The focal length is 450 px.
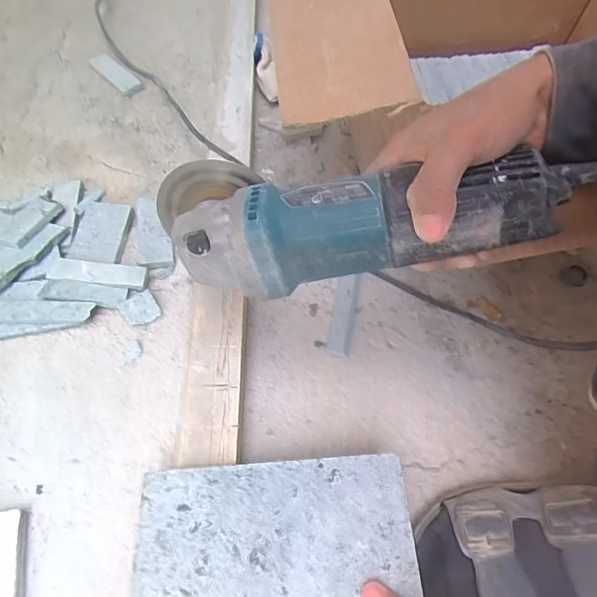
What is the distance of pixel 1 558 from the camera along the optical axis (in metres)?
0.353

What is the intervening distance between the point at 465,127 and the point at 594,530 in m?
0.283

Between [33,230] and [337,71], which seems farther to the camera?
[33,230]

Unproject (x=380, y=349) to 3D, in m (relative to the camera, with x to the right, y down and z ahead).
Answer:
(0.084, 0.053, 0.465)

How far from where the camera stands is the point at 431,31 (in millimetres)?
513

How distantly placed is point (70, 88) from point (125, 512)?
1.959 ft

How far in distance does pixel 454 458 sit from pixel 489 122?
0.970 ft

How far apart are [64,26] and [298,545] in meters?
0.860

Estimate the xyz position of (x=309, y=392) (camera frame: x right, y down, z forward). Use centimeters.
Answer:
(1.1, 9.1, 43.9)

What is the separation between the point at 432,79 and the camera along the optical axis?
0.513 meters

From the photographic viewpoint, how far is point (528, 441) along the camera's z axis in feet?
1.380

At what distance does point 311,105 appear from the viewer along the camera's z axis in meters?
0.356

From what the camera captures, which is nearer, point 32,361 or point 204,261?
point 204,261

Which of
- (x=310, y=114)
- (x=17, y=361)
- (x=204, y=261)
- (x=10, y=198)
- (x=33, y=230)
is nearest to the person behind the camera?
(x=204, y=261)

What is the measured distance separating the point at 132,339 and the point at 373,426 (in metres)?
0.254

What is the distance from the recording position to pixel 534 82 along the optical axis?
10.02 inches

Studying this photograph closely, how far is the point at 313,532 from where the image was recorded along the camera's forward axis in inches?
12.74

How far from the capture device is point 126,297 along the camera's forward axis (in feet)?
1.567

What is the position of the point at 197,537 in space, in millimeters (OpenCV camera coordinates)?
(-73, 174, 329)

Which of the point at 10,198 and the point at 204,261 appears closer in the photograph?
the point at 204,261

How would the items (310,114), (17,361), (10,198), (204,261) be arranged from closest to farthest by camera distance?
(204,261) < (310,114) < (17,361) < (10,198)

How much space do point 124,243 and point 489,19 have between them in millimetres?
490

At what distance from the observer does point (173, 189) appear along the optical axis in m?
0.332
